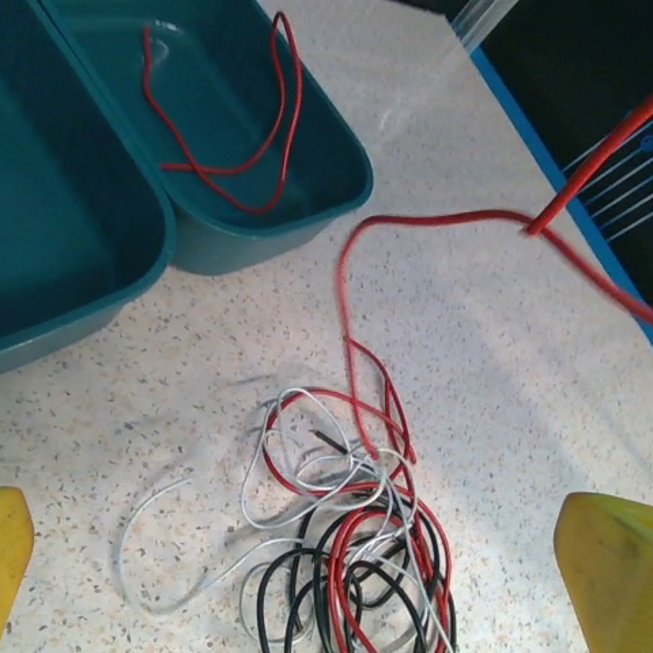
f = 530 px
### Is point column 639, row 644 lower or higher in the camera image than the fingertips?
lower

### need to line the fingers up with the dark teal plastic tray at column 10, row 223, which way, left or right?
left

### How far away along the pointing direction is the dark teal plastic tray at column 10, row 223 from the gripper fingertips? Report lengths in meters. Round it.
0.21

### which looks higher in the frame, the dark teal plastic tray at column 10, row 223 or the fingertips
the dark teal plastic tray at column 10, row 223

